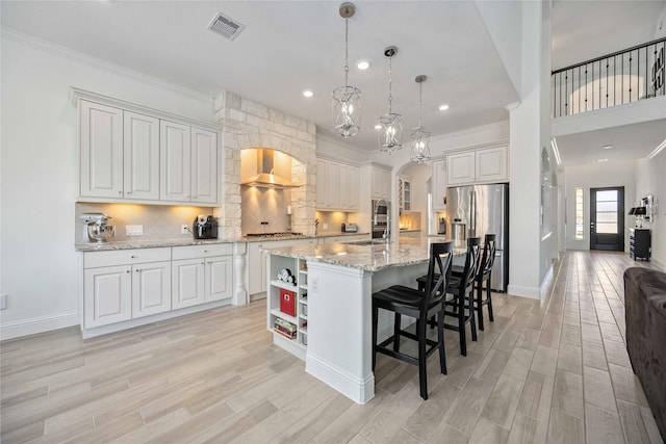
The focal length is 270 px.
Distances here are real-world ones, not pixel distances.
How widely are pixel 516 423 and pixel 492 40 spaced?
11.2ft

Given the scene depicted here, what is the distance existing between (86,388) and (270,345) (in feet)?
4.35

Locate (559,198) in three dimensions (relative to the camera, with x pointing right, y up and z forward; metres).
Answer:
(7.64, 0.81, 9.24)

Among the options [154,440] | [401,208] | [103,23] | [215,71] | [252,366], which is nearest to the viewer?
[154,440]

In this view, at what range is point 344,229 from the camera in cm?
626

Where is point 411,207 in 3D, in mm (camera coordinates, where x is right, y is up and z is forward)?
(2502, 464, 8719)

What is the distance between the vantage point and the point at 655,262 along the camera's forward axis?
22.5 ft

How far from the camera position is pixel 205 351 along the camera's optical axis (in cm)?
248

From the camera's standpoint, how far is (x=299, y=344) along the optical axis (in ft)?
7.73

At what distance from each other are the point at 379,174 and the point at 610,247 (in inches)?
366

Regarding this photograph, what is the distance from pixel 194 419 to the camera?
5.39ft

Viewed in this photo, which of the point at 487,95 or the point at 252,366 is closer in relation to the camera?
the point at 252,366

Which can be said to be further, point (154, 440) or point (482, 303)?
point (482, 303)

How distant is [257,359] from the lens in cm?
235

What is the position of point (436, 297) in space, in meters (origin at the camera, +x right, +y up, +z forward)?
(0.77, -0.56, 2.03)

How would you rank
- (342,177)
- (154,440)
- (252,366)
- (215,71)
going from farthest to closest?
(342,177) → (215,71) → (252,366) → (154,440)

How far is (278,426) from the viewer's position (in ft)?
5.19

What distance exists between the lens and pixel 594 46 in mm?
6555

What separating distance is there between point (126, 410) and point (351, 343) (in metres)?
1.48

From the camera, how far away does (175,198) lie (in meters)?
3.55

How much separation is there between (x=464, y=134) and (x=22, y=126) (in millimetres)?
6738

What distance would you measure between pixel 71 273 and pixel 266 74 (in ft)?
10.8

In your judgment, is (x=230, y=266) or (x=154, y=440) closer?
(x=154, y=440)
